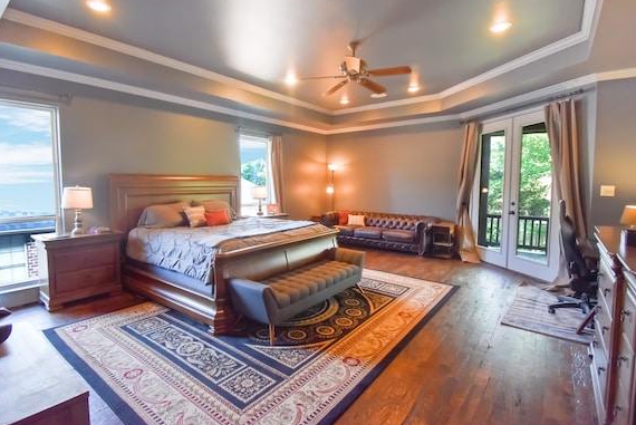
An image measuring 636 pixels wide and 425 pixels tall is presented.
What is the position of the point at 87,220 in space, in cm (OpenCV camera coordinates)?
(-289, 10, 403)

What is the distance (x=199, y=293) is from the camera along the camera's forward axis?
3.18m

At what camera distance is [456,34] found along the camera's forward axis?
11.0 ft

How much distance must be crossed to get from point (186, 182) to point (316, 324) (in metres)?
3.16

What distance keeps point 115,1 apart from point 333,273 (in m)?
3.18

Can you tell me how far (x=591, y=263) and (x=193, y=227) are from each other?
177 inches

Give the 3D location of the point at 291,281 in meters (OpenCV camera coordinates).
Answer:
(-0.27, 0.69, 3.31)

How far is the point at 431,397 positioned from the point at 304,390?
32.7 inches

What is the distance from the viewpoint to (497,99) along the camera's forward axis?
16.3 feet

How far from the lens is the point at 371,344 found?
287cm

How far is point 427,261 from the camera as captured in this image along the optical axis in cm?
581

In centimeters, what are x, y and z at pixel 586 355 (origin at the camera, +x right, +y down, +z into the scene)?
(218, 116, 277)

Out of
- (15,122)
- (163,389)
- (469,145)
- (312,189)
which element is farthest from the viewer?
(312,189)

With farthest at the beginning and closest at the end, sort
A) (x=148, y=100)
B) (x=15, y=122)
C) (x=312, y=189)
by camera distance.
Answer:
1. (x=312, y=189)
2. (x=148, y=100)
3. (x=15, y=122)

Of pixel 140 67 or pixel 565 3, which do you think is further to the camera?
pixel 140 67

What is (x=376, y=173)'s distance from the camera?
7.36 m

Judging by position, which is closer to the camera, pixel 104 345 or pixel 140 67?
pixel 104 345

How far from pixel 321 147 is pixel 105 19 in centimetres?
535

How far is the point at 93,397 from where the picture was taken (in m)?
2.10

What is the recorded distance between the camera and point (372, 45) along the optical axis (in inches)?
142

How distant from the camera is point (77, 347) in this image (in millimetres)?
2718

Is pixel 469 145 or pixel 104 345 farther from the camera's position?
pixel 469 145

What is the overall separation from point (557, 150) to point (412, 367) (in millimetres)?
3650
